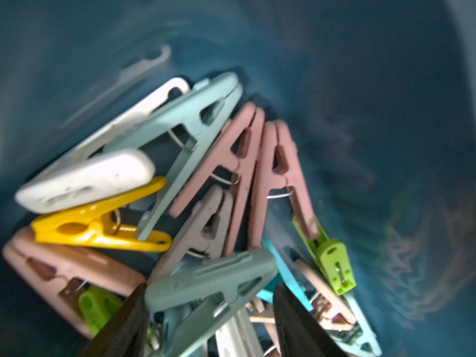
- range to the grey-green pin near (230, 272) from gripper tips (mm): 19
